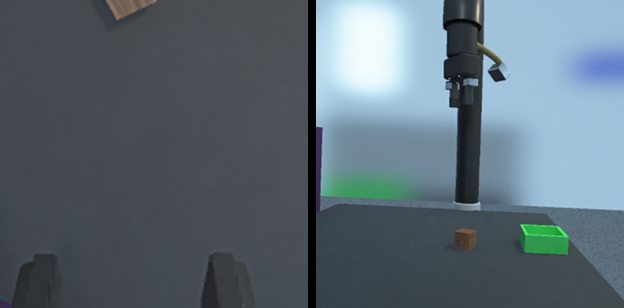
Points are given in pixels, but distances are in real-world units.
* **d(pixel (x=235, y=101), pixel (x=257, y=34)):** 0.069 meters
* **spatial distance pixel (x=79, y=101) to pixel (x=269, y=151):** 0.202 meters
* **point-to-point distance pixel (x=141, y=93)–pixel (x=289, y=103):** 0.147 meters
